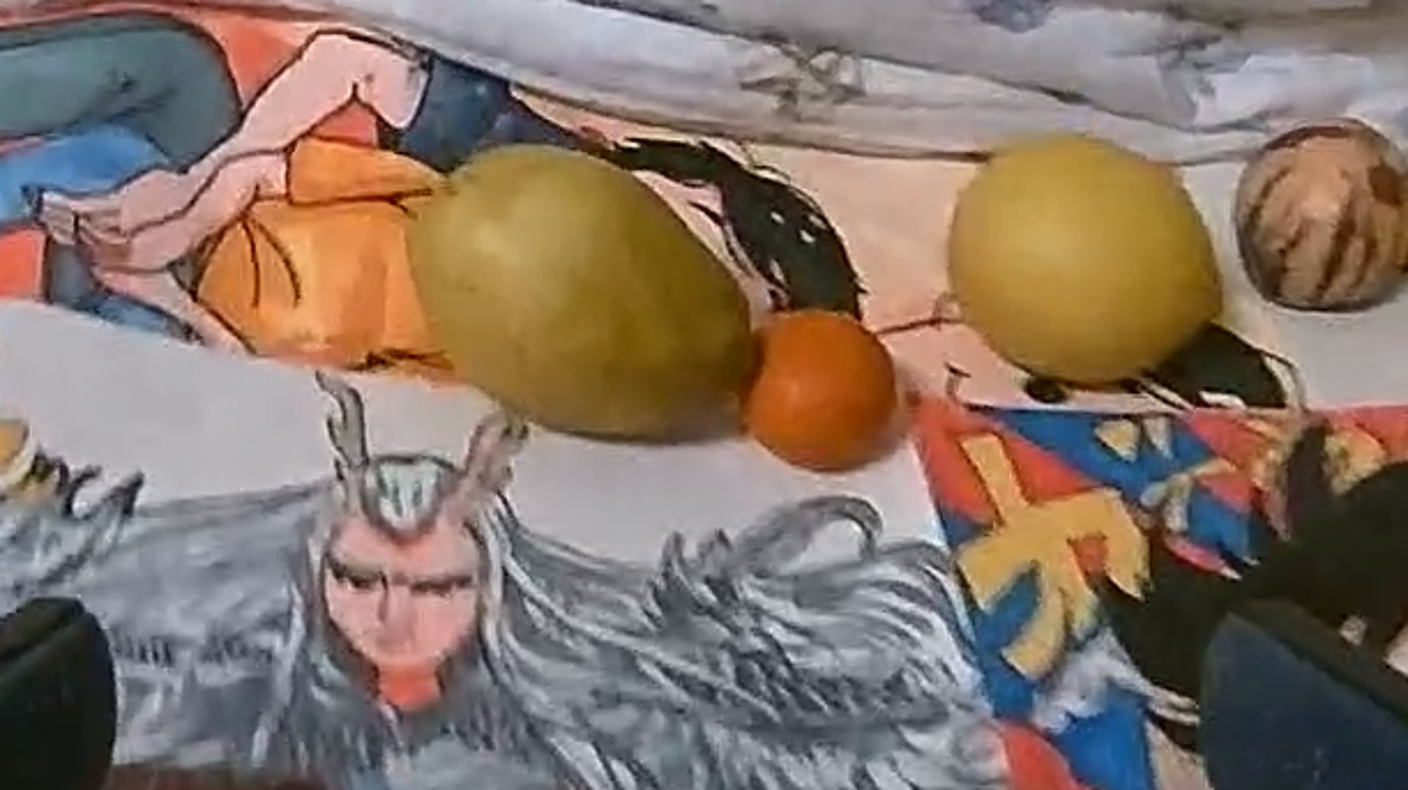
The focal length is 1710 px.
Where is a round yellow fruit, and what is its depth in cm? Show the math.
Pixel: (1081, 261)
Edges: (948, 278), (1213, 245)
Size in pixels = √((1213 − 948)² + (278 − 245)²) = 267 px
Actual size ≈ 6.2 cm
Depth = focal length × actual size ÷ size in pixels = 1710 × 6.2 ÷ 267 = 39.7 cm
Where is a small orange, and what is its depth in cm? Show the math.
Pixel: (826, 390)
Edges: (811, 473), (842, 315)
Size in pixels = √((842 − 811)² + (473 − 315)²) = 161 px
Actual size ≈ 3.4 cm
Depth = focal length × actual size ÷ size in pixels = 1710 × 3.4 ÷ 161 = 36.1 cm
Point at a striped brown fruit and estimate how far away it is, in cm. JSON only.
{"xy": [1323, 217], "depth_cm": 41.6}
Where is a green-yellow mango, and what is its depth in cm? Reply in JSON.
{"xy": [579, 295], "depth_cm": 33.0}
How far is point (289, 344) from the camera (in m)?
0.361
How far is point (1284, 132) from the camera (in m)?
0.470
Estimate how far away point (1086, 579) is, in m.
0.342
